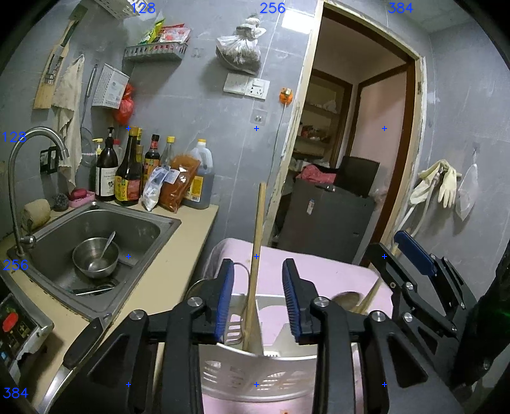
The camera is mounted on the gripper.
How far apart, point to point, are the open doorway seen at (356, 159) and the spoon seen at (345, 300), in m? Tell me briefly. Around 1.588 meters, point to point.
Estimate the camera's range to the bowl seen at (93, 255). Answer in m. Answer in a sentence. The depth is 0.451 meters.
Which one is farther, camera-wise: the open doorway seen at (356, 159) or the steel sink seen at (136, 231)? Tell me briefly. The open doorway, by depth.
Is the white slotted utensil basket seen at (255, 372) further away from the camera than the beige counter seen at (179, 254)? No
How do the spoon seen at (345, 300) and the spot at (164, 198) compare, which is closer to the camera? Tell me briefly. Should be the spoon seen at (345, 300).
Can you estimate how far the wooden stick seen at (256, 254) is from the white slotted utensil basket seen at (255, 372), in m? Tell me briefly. approx 0.111 meters
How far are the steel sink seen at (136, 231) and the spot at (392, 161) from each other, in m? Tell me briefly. roughly 1.538 meters
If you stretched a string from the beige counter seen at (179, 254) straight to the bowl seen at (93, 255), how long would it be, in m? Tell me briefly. ~0.346 meters
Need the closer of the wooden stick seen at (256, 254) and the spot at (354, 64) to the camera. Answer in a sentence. The wooden stick seen at (256, 254) is closest.
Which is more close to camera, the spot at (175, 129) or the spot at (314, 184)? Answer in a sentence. That's the spot at (175, 129).
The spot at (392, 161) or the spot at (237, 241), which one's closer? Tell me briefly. the spot at (237, 241)
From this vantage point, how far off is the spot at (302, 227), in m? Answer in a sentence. The camera is 1.403 meters from the spot at (302, 227).
